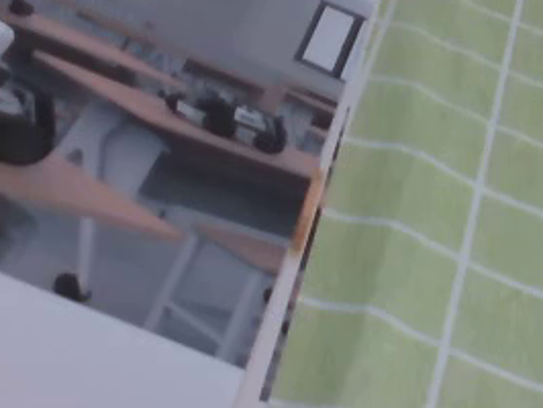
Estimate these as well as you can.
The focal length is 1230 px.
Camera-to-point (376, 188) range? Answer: 38.9 centimeters
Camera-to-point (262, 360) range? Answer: 30.7 centimeters
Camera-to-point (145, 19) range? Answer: 39.2 centimeters
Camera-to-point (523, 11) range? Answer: 50.0 centimeters
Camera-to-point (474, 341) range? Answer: 35.1 centimeters
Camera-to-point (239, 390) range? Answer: 29.2 centimeters
